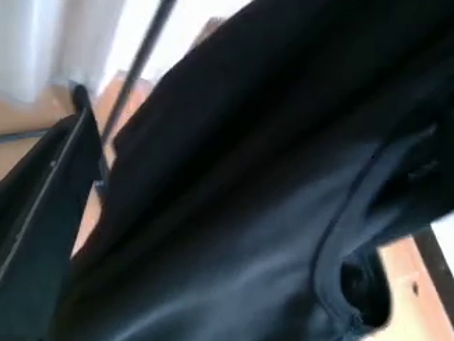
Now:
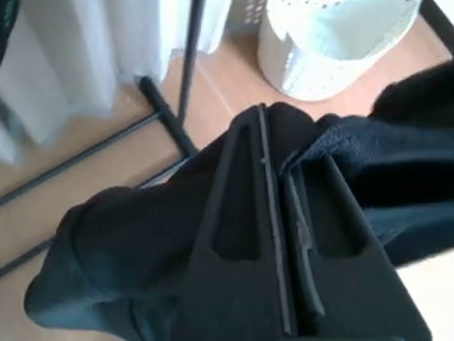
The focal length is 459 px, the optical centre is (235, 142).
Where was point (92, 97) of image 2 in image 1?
[17, 79]
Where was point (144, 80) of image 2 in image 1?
[79, 88]
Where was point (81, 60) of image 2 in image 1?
[20, 33]
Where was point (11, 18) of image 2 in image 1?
out of view
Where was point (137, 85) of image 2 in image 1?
[70, 92]
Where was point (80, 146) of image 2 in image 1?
out of view
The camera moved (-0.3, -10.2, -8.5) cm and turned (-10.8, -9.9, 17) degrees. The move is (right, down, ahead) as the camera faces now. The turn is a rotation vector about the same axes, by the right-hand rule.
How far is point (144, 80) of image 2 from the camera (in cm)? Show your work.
Same point in image 1: (79, 88)
Lens distortion: small
Corrected for the turn = (79, 88) rotated by (10.8, 9.9, -17) degrees = (138, 40)
Disparity in y = 40 − 80 = -40 px
Pixels from centre = 40 − 142 = -102 px
Depth = (focal length × move down − pixels from centre × move ahead) / disparity = (459 × (-10.2) − (-102) × (-8.5)) / (-40) = (-4681.8 − 867) / (-40) = -5548.8 / (-40) = 138.7 cm
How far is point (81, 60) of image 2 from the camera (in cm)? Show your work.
Same point in image 1: (20, 33)
Lens distortion: small
Corrected for the turn = (20, 33) rotated by (10.8, 9.9, -17) degrees = (68, 5)
Disparity in y = 5 − 60 = -55 px
Pixels from centre = 5 − 142 = -137 px
Depth = (focal length × move down − pixels from centre × move ahead) / disparity = (459 × (-10.2) − (-137) × (-8.5)) / (-55) = (-4681.8 − 1164.5) / (-55) = -5846.3 / (-55) = 106.3 cm
